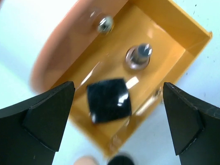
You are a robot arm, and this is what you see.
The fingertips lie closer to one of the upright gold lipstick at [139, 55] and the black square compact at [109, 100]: the upright gold lipstick.
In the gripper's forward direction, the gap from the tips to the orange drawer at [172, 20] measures 14.4 centimeters.
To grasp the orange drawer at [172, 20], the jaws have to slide right.
